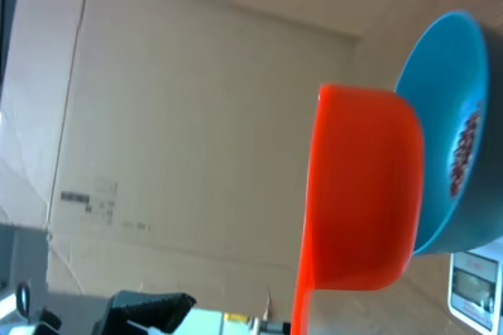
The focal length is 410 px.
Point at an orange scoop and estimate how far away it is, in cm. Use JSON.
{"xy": [367, 154], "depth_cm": 10.0}
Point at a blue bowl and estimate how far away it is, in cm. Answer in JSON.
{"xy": [470, 72], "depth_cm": 31.9}
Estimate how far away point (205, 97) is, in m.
0.98
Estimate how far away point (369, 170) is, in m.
0.10
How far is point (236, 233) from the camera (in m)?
1.06
